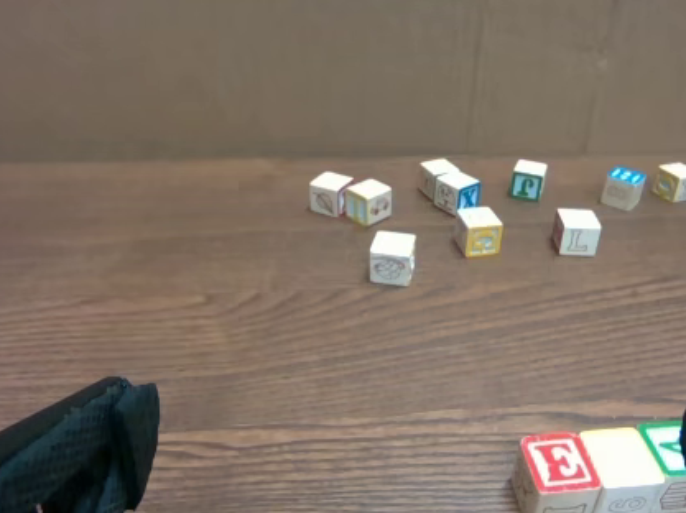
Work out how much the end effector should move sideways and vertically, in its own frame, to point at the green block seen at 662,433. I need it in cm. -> Right: 13.0cm / down: 13.5cm.
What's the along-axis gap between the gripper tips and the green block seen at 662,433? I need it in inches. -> ~4.6in.
